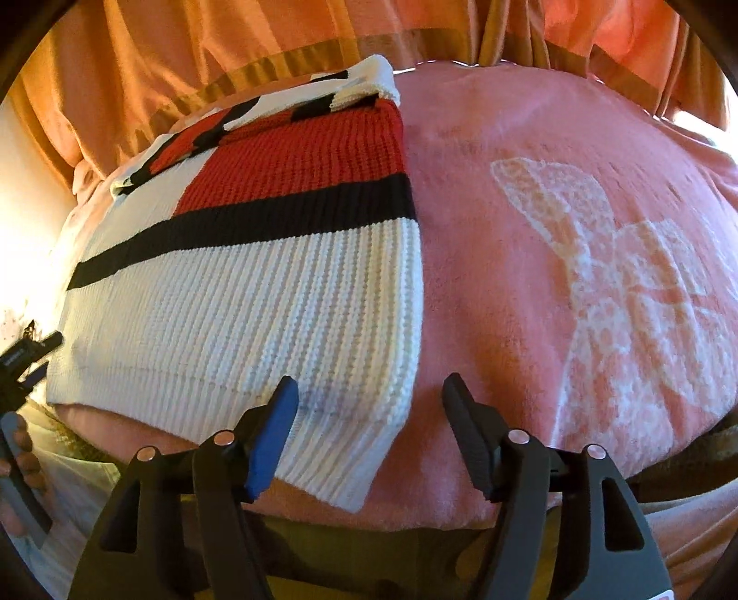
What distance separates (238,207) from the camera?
0.667ft

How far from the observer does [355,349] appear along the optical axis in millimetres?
129

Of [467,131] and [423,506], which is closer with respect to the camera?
[423,506]

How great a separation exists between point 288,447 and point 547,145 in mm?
324

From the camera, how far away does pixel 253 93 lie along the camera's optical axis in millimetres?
412

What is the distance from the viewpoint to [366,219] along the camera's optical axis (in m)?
0.169

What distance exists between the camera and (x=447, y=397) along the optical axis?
104 mm

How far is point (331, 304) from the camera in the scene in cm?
14.5

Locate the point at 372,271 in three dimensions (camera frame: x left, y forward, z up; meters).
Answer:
(-0.003, 0.151, 0.020)

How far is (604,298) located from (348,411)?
0.511 ft

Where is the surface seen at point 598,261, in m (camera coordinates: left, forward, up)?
(-0.148, 0.138, 0.030)

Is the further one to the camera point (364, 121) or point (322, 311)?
point (364, 121)

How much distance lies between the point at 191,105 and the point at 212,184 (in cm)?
42.8

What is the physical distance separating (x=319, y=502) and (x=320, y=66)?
626mm

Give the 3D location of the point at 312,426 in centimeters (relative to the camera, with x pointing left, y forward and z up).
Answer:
(2.4, 11.4, -5.1)

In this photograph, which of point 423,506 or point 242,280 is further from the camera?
point 242,280

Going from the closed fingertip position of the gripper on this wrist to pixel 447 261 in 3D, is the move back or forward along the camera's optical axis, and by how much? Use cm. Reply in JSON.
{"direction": "forward", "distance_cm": 2.4}

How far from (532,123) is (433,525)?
1.192 ft

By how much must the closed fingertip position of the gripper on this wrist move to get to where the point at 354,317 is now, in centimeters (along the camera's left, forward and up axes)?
(0.8, 0.9, 3.2)

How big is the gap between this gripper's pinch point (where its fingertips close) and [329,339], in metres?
0.030

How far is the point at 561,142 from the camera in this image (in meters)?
0.210

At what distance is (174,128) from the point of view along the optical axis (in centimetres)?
43.9

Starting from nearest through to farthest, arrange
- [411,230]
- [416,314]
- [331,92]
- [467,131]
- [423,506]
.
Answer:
[423,506] < [416,314] < [411,230] < [467,131] < [331,92]

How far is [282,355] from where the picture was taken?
0.443 ft

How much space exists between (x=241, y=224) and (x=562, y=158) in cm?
29.0

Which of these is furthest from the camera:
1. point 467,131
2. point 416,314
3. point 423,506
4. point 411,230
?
point 467,131

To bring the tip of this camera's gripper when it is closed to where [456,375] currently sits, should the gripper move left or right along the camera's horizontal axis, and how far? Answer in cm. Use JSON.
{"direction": "right", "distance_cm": 3.3}
